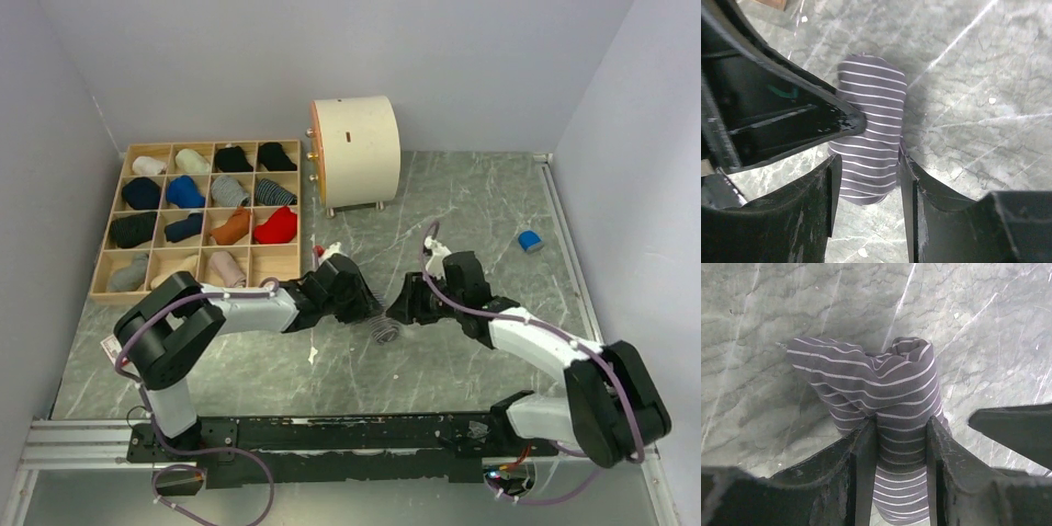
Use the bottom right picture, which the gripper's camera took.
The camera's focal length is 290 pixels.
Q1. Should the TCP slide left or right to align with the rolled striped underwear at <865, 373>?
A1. left

